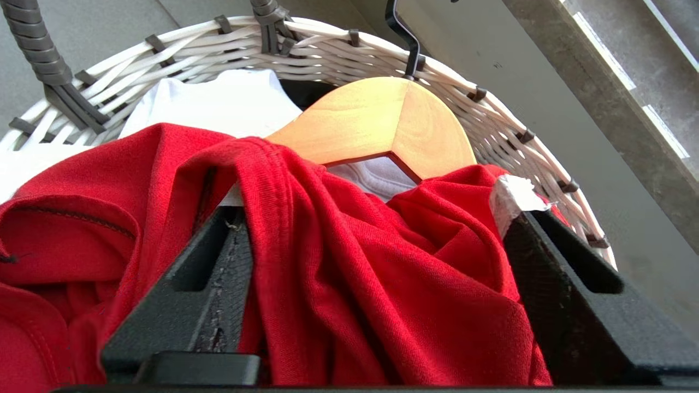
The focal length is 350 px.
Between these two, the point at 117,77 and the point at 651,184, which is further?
the point at 651,184

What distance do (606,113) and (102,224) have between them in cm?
40.6

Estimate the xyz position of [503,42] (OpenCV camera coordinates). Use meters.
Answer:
(0.171, -0.171, 0.391)

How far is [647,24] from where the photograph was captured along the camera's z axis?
31.3 centimetres

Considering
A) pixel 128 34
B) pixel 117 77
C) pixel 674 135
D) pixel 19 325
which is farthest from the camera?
pixel 128 34

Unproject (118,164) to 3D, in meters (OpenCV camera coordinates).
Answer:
(-0.101, -0.014, 0.155)

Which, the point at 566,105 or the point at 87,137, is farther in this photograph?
the point at 566,105

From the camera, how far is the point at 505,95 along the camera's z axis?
1.448 ft

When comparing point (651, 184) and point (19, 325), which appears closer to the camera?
point (19, 325)

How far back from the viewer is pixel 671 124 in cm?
30.3

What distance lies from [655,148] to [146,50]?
16.09 inches

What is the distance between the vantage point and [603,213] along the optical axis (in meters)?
0.421

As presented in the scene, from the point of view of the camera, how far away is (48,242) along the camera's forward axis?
0.152 metres

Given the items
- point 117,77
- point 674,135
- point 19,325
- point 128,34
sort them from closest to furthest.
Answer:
point 19,325 → point 117,77 → point 674,135 → point 128,34

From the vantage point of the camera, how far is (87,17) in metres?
0.527

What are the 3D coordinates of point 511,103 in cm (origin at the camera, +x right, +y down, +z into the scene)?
(20.4, -11.6, 44.2)

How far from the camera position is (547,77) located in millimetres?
369

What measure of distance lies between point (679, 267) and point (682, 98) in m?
0.188

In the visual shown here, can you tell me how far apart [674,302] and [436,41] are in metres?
0.437

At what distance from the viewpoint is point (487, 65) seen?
0.437 metres

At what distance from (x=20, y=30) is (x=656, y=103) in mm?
440

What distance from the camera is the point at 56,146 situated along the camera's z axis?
189mm

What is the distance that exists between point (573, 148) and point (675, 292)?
206mm
